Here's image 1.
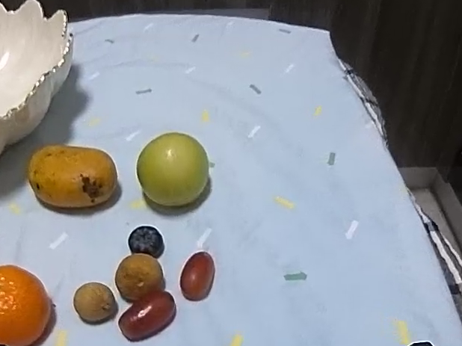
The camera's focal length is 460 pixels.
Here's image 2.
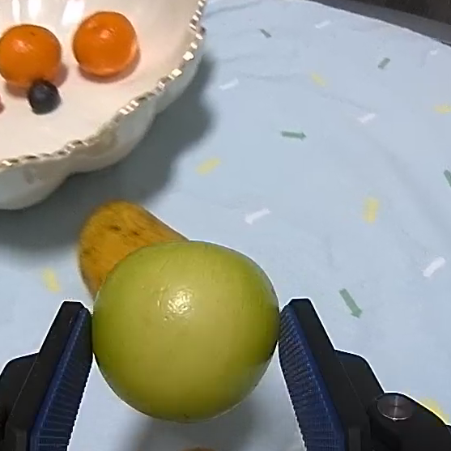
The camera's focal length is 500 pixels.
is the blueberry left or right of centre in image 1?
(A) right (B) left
B

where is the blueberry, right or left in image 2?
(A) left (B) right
A

